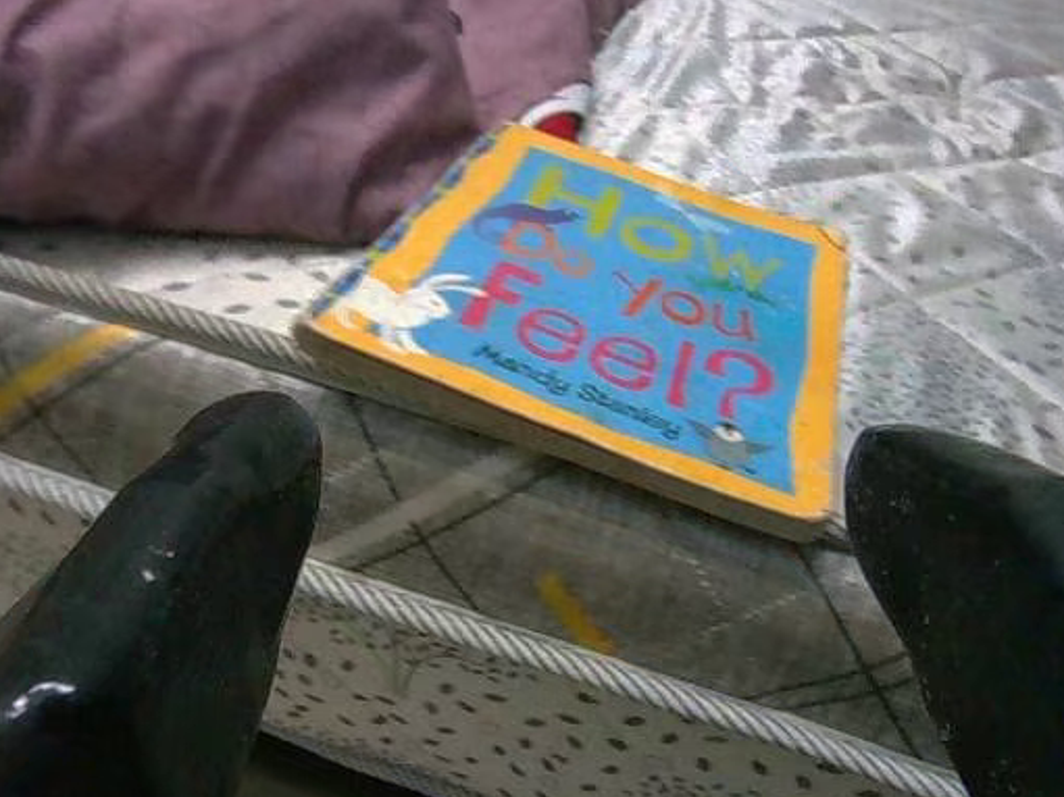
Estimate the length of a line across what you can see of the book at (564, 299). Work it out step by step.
Real span ≈ 16.6 cm
Edges: (383, 236), (837, 395)
Apparent span = √((837 - 383)² + (395 - 236)²) = 481 px
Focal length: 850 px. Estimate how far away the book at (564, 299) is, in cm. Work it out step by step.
Depth = focal length · real span / apparent span = 850 · 16.6 / 481 = 29.3 cm
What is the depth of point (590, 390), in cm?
26.2
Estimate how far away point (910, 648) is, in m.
0.088
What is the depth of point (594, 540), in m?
0.258
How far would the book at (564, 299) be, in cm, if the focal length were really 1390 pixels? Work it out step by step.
Depth = focal length · real span / apparent span = 1390 · 16.6 / 481 = 48.0 cm
